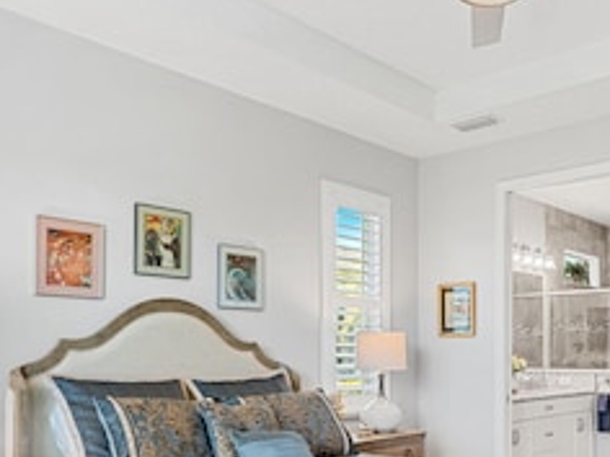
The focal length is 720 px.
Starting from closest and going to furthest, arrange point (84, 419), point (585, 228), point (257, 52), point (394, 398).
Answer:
point (84, 419), point (257, 52), point (394, 398), point (585, 228)

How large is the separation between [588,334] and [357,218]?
124 inches

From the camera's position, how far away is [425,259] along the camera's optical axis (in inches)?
212

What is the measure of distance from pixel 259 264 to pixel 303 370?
729 mm

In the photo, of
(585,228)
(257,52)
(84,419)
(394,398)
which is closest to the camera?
(84,419)

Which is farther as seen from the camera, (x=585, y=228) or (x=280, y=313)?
(x=585, y=228)

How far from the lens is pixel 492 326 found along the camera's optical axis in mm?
4888

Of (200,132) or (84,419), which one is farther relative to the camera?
(200,132)

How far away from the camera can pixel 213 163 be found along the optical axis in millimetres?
4281

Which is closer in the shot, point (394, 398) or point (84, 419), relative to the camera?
point (84, 419)

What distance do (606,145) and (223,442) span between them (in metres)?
3.00

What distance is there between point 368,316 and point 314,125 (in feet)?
4.35

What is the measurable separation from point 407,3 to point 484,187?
1824 mm

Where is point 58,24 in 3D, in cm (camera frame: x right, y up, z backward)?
(-111, 90, -371)

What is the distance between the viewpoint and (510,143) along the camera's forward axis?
4987 mm

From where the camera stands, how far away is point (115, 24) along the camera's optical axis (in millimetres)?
3659

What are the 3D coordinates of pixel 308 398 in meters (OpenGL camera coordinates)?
(0.03, -0.88, -3.61)

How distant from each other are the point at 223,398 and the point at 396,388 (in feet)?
6.07

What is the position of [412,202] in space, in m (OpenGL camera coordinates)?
(0.83, 0.17, -5.46)

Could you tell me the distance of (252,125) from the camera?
14.8 feet

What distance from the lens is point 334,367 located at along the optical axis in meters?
4.67

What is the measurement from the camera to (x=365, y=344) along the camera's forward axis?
4.55m

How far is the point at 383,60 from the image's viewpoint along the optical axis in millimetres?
4327
